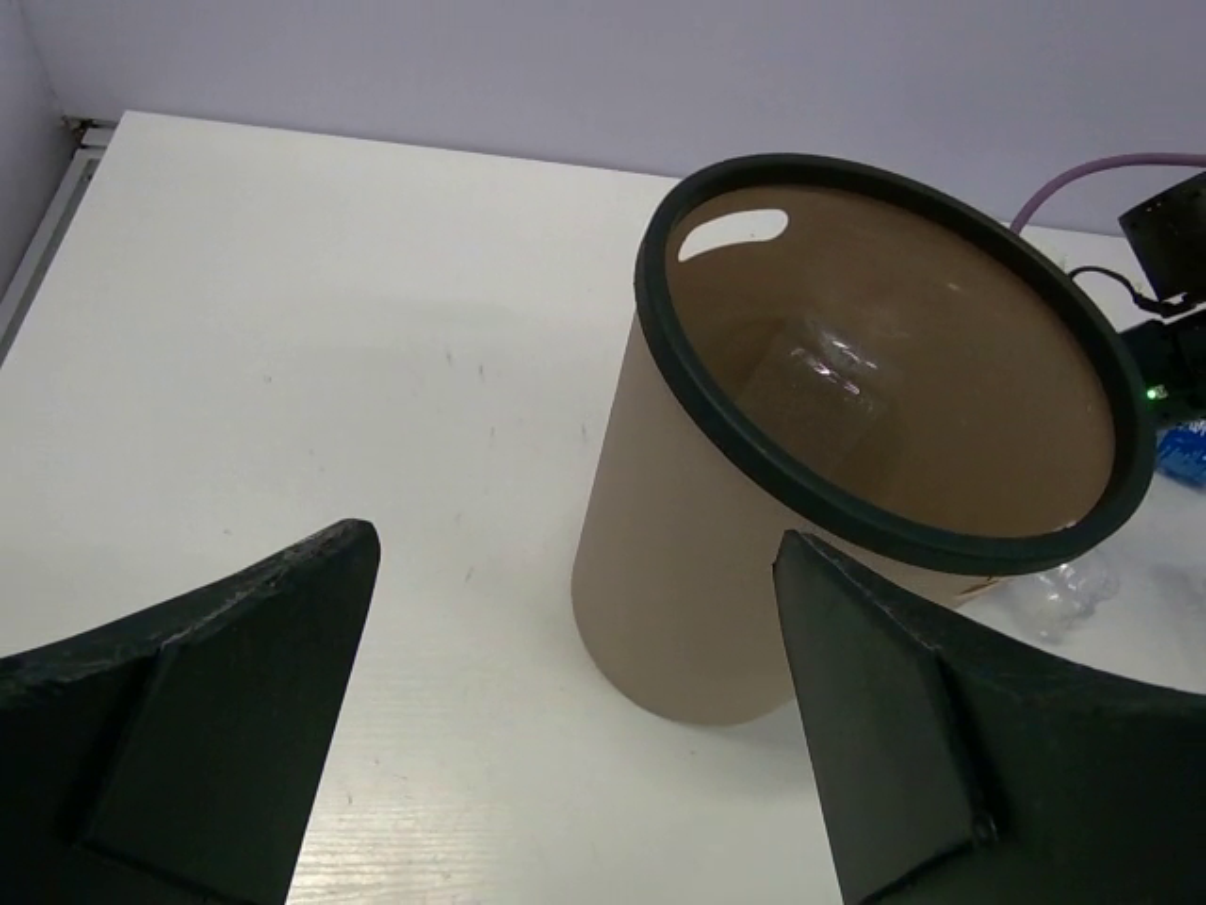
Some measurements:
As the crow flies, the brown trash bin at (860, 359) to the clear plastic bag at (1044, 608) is 27.8cm.
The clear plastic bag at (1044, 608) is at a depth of 51.3cm.
